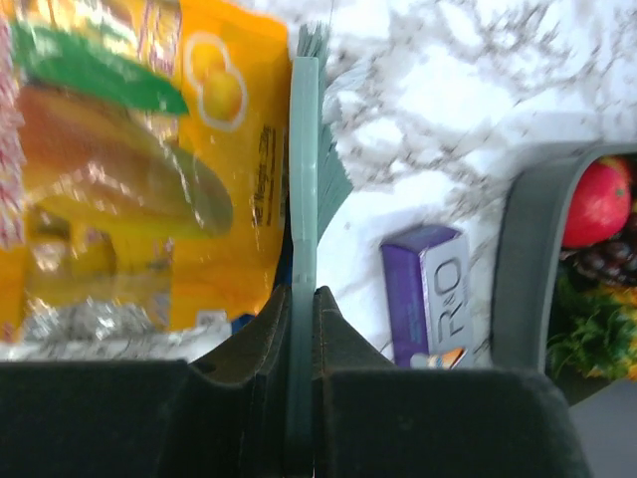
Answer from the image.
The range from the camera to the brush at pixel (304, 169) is 133 mm.
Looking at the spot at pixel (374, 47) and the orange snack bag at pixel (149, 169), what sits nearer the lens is the orange snack bag at pixel (149, 169).
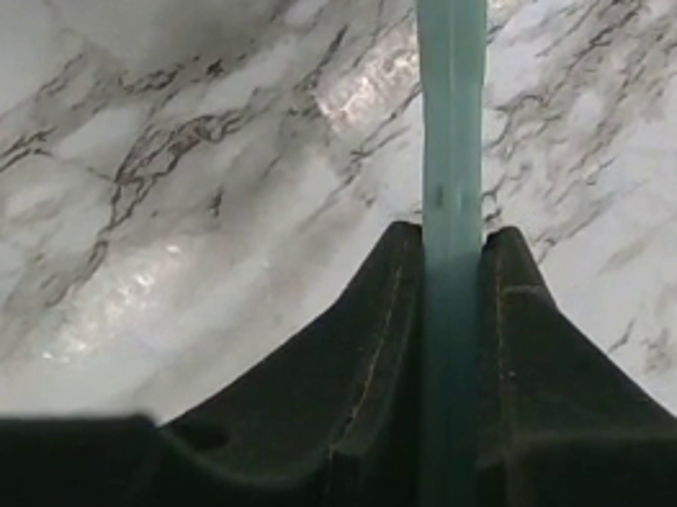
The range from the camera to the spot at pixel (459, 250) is 124 mm.
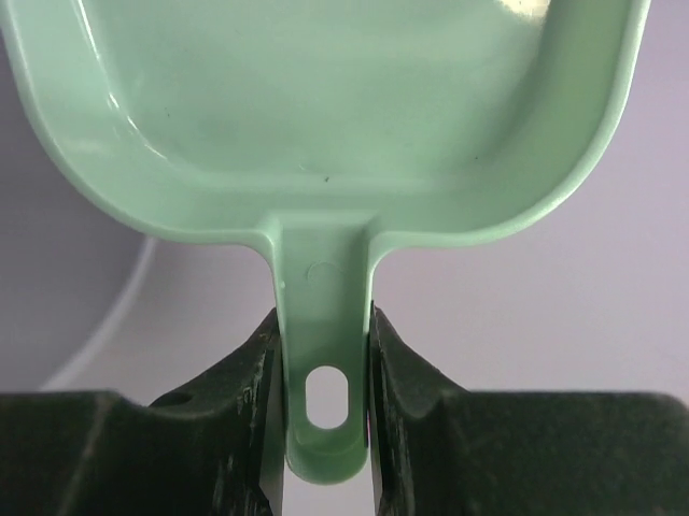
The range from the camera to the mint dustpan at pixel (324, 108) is 123 mm.
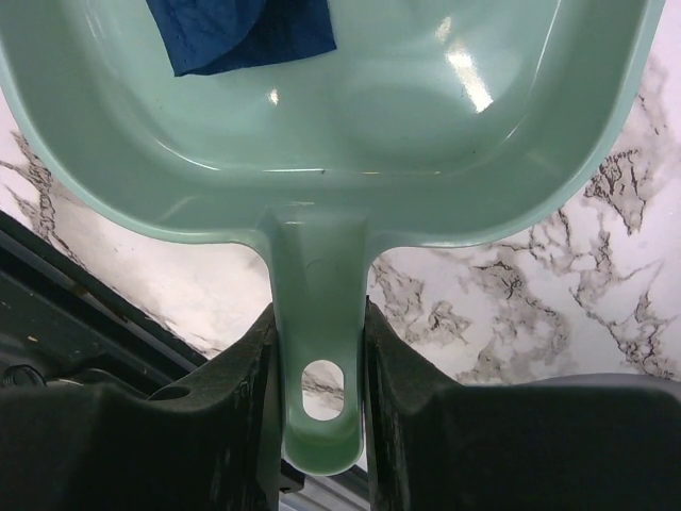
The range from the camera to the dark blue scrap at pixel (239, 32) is 103 mm.
